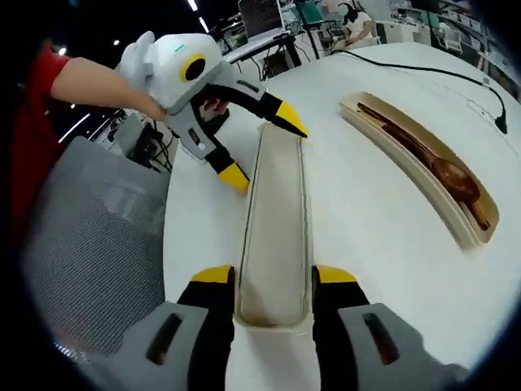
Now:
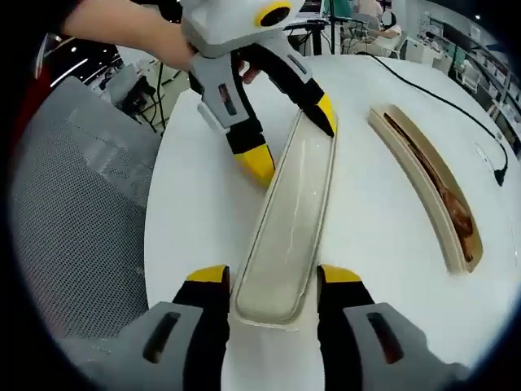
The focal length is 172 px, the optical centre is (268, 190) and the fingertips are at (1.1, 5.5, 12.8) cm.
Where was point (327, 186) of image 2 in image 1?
[302, 185]
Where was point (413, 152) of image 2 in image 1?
[392, 133]
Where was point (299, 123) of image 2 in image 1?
[264, 135]
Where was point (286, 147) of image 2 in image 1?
[255, 159]
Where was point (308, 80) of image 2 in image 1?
[262, 96]
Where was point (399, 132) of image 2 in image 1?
[374, 116]
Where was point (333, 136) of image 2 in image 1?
[306, 136]
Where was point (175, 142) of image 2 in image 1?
[180, 179]
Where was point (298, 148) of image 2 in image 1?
[266, 156]
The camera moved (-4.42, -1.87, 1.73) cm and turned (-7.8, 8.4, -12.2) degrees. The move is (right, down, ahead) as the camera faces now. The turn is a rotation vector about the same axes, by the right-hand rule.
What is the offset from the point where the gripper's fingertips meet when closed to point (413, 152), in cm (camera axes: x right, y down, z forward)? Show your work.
In image 1: (392, 133)
Lens distortion: too large to triangulate
Estimated depth ~ 15.4 cm
Right of the camera ~ 18.3 cm
Down from the camera ~ -4.7 cm
From the fingertips = (right, down, depth) - fingertips = (18.3, -4.7, 15.4) - (1.1, 5.5, 12.8) = (17.2, -10.2, 2.6) cm
Between the fingers? no
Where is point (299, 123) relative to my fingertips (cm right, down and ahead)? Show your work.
In image 1: (264, 135)
Lens distortion: small
Without the rotation = (264, 135) rotated by (7.8, -8.4, 12.2) degrees = (253, 105)
Disparity in x = 253 - 299 = -46 px
Pixels from centre = 253 - 268 = -15 px
Depth = (focal length * move right - pixels from centre * move ahead) / disparity = (172 * (-4.42) - (-15) * 1.73) / (-46) = (-760.24 - (-25.95)) / (-46) = -734.29 / (-46) = 16.0 cm
Right of the camera ~ 3.1 cm
Down from the camera ~ -6.7 cm
From the fingertips = (right, down, depth) - fingertips = (3.1, -6.7, 16.0) - (1.1, 5.5, 12.8) = (2.0, -12.2, 3.2) cm
Between the fingers? no
